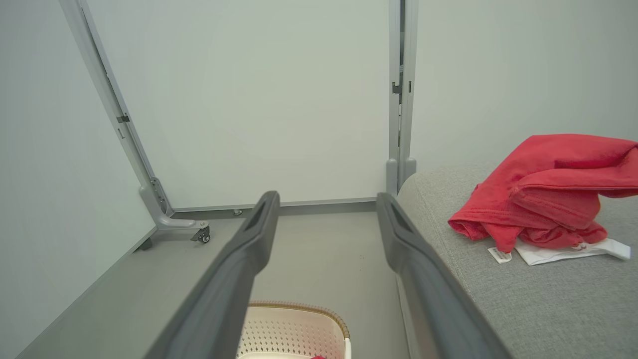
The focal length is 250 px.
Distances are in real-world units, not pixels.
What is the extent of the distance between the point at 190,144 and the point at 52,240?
489 millimetres

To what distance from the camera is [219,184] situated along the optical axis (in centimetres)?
101.0

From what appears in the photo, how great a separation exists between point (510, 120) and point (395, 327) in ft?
2.437

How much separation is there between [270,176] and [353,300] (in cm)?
54.4

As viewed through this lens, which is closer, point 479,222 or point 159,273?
point 479,222

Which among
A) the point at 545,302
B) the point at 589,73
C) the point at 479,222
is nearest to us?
the point at 545,302

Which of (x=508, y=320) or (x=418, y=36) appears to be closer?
(x=508, y=320)

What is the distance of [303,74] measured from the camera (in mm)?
801

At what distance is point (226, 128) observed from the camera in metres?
0.901

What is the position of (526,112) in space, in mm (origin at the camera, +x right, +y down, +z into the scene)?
(681, -218, 777)

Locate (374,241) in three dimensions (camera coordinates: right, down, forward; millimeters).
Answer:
(195, 215, 852)

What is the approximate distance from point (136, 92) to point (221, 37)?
1.279 feet

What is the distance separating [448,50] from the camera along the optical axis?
72.9 cm

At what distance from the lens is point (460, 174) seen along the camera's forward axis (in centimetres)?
48.2

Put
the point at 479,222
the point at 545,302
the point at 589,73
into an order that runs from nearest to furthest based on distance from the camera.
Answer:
the point at 545,302 < the point at 479,222 < the point at 589,73

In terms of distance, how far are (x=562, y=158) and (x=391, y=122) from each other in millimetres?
609

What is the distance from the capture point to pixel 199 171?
0.990 metres

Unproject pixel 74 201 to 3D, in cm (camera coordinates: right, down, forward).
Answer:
(-69.3, 6.1, 66.8)

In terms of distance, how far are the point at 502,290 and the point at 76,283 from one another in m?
0.980

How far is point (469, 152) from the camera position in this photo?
0.853 m

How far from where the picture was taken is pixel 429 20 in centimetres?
70.2

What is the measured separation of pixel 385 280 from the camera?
2.302 ft

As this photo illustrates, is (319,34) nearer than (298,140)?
Yes
